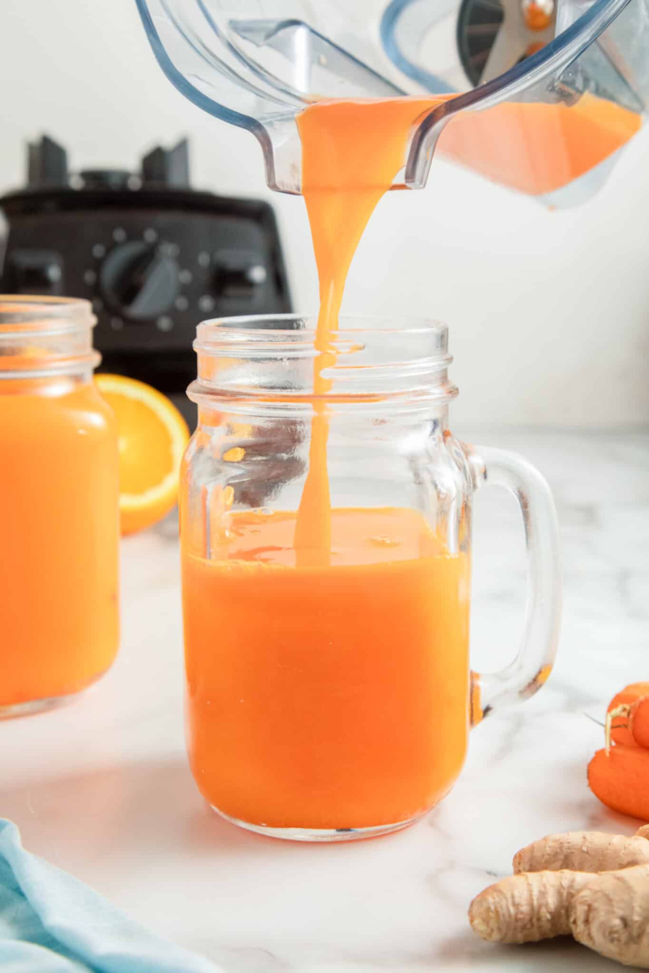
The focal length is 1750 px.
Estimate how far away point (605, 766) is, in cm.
42.1
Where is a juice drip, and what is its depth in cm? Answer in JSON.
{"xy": [337, 230], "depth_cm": 42.5}
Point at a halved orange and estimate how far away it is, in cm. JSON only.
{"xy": [145, 449], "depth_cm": 69.4}
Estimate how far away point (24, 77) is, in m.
0.837
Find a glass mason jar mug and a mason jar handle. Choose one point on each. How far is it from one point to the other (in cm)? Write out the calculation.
Glass mason jar mug: pixel (340, 576), depth ≈ 40.3 cm
Mason jar handle: pixel (538, 582), depth ≈ 43.8 cm
Difference in the image plane ≈ 5.0 cm
Depth difference = 43.8 - 40.3 = 3.5 cm
Straight-line distance = √(difference in the image plane² + depth difference²) = √(5.0² + 3.5²) = 6.1 cm
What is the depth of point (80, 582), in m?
0.489
